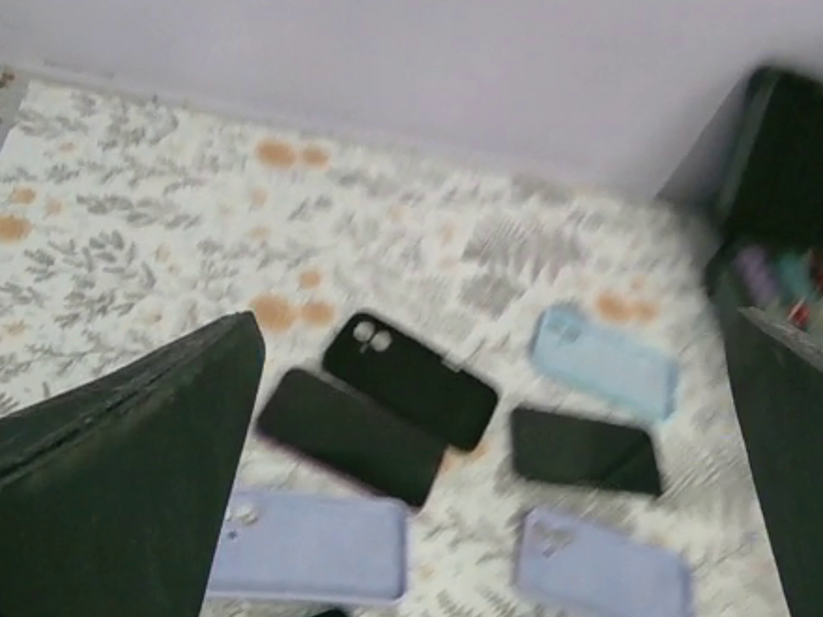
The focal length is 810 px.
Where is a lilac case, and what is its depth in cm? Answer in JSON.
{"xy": [591, 571], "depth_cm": 64.5}
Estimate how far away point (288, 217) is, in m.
0.78
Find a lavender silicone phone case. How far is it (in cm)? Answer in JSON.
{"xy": [311, 546], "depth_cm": 57.6}
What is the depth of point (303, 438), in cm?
62.3
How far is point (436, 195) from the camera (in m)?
0.88
